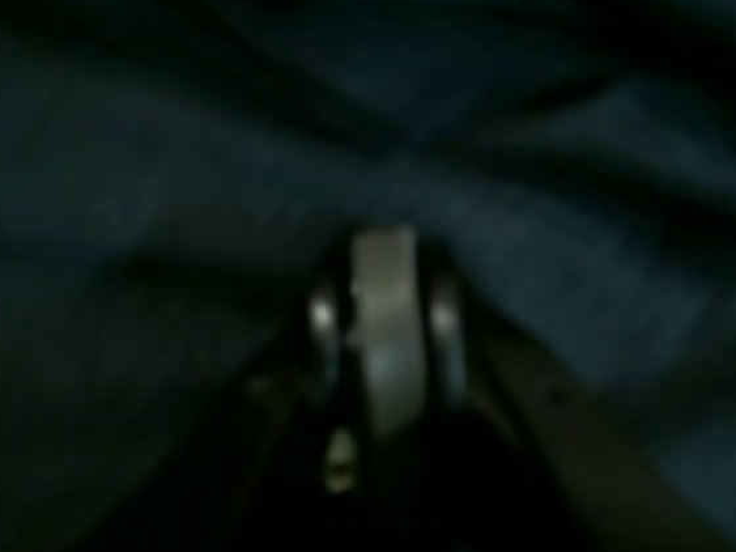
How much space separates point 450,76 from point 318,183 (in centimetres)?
2.8

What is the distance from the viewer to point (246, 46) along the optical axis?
0.115 m

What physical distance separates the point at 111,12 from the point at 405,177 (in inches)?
2.00

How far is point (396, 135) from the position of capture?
11.2cm

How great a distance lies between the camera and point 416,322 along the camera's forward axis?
0.317 feet

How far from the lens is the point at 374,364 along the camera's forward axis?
9.6cm

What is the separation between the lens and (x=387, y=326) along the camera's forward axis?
3.79 inches

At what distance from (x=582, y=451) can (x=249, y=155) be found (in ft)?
0.210

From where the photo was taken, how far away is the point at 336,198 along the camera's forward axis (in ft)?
0.352

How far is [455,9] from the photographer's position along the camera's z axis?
0.119 metres

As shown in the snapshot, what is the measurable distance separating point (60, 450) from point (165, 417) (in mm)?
15

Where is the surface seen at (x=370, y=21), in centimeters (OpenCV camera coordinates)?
(0.1, -4.0, 11.7)

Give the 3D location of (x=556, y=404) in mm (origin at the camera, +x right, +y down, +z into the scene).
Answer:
(21, 14, 77)

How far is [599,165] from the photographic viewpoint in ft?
0.360

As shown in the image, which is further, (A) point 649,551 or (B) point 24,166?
(B) point 24,166

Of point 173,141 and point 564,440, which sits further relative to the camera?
point 173,141

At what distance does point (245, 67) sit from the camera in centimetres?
11.5

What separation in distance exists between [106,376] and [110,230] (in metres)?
0.021

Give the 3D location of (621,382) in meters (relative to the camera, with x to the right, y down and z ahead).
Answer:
(0.039, 0.017, 0.108)

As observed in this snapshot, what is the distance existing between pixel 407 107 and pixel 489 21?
0.022 metres

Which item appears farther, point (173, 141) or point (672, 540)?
point (173, 141)
